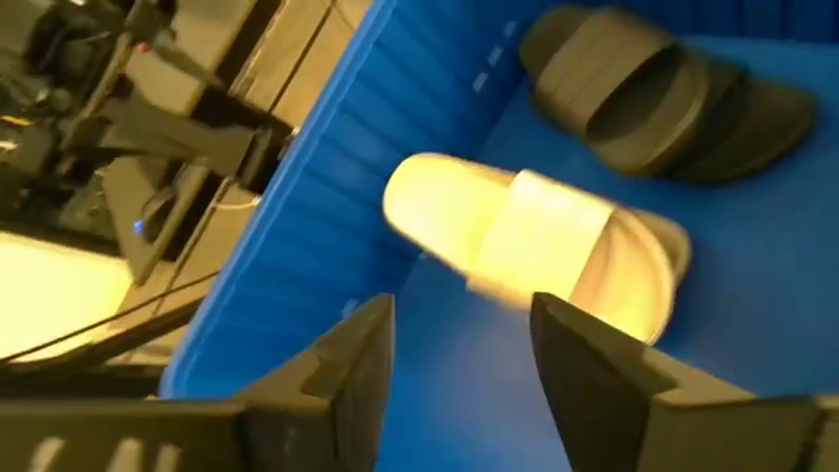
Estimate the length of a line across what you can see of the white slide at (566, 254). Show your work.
Real size ≈ 24.6 cm
Opposite edges: (384, 190), (674, 293)
Size in the image = √((674 - 384)² + (293 - 190)²) = 308 px
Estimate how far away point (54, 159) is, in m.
0.354
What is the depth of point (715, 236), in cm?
32.3
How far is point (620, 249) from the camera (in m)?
0.287
